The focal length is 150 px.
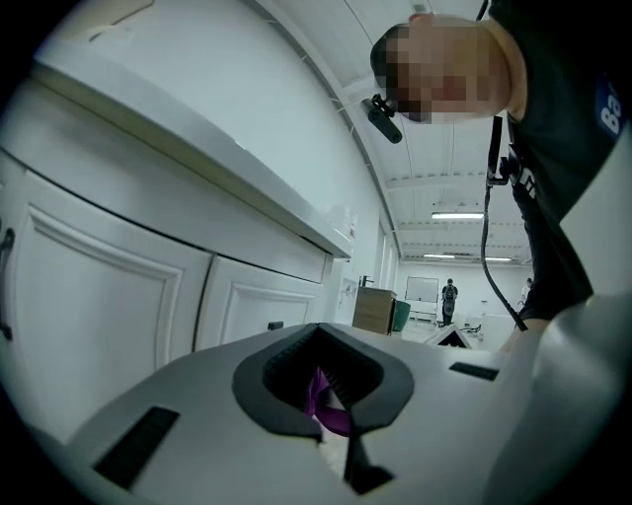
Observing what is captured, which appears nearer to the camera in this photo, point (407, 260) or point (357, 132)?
point (357, 132)

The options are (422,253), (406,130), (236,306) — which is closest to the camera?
(236,306)

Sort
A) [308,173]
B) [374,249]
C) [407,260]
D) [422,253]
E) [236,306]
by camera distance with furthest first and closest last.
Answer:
1. [407,260]
2. [422,253]
3. [374,249]
4. [308,173]
5. [236,306]

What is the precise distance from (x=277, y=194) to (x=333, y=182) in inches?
50.99

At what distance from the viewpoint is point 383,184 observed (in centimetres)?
254.9

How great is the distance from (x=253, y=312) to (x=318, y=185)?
113.8 cm

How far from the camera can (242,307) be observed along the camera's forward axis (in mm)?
217

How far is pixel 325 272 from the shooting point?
43.2cm

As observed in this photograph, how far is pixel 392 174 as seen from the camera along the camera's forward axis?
2464 millimetres

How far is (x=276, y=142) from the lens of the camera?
2.634ft

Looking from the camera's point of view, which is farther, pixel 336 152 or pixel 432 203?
pixel 432 203

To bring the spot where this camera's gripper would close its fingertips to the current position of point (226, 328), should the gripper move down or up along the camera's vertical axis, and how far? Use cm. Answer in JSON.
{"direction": "down", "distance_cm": 6.4}

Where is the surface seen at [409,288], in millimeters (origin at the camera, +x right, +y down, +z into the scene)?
(3023, 1192, 4326)

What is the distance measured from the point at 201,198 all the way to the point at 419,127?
2650mm

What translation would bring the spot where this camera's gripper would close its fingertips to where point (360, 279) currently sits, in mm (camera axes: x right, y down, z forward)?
(586, 316, 1811)

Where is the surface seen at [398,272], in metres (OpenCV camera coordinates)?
(2.726, 0.692, 4.566)

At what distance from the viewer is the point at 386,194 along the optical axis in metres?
2.757

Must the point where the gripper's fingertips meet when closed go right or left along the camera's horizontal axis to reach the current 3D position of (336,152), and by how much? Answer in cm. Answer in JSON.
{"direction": "right", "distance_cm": 20.6}

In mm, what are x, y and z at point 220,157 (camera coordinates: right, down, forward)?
(-115, -114, 144)

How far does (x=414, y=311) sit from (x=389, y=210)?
10.781 feet

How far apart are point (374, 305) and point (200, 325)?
178.1 cm

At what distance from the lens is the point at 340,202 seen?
1460 millimetres

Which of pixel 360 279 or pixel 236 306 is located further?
pixel 360 279

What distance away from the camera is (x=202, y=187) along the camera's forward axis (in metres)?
0.167

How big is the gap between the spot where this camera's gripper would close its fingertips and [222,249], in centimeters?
17.9

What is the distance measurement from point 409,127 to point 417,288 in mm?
4414

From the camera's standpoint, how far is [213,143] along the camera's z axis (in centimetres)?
13.4
